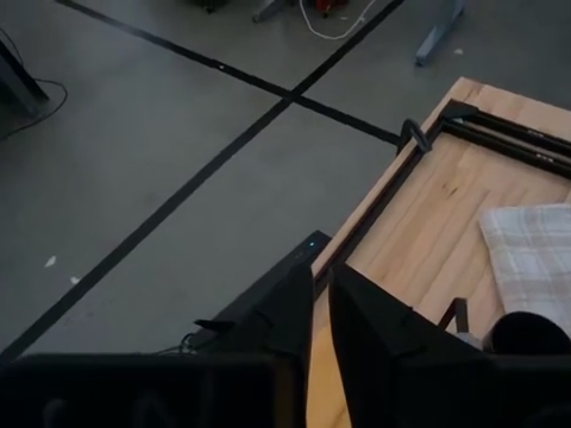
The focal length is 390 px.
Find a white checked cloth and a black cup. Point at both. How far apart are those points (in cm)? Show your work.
White checked cloth: pixel (568, 278), depth ≈ 55.5 cm
Black cup: pixel (525, 334), depth ≈ 39.4 cm
Offset across the image ≈ 16.5 cm
Depth offset = 55.5 − 39.4 = 16.1 cm
Straight-line distance = √(offset across the image² + depth offset²) = √(16.5² + 16.1²) = 23.1 cm
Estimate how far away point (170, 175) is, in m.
1.968
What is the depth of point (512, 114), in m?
0.790
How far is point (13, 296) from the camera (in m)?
1.628
